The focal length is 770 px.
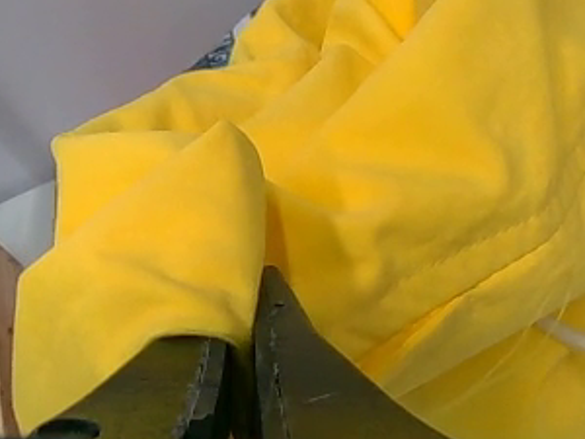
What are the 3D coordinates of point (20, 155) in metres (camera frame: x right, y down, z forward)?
(-0.239, -0.060, 0.653)

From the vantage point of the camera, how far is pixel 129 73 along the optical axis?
0.61m

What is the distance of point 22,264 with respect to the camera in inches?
25.98

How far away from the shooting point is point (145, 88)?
0.62 meters

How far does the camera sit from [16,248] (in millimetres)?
669

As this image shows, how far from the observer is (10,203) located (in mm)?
691

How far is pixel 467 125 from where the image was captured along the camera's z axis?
0.18m

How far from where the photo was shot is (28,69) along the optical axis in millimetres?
599

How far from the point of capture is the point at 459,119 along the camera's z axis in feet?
0.61

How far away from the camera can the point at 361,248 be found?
17.2 cm
